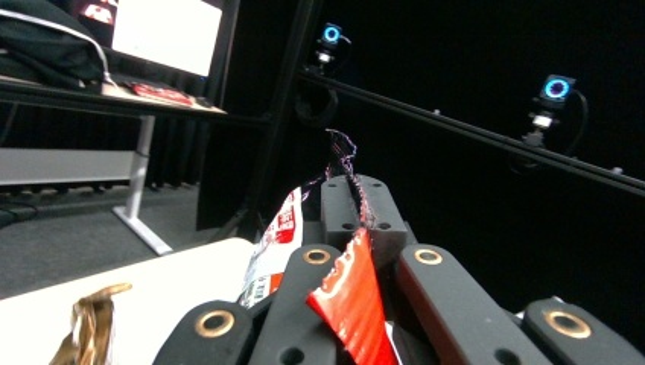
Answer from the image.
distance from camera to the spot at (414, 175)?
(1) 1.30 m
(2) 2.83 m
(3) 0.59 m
1
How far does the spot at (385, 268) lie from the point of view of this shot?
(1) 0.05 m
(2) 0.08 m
2
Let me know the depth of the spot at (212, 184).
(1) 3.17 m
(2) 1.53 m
2
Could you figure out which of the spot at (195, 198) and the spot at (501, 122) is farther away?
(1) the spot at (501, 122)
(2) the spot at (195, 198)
2
